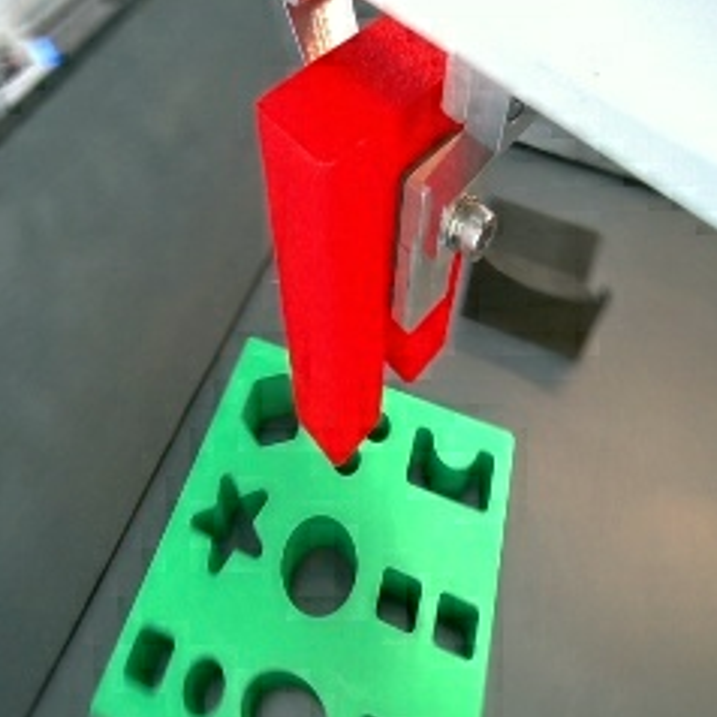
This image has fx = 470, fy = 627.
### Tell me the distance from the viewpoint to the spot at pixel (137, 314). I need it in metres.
0.403 m

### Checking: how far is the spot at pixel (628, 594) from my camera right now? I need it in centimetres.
36.5 cm

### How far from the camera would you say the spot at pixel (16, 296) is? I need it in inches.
13.4 in

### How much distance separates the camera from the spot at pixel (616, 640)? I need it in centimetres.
35.1 cm

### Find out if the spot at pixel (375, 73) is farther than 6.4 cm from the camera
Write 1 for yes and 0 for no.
1

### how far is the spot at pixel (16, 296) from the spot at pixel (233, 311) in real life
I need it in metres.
0.183 m

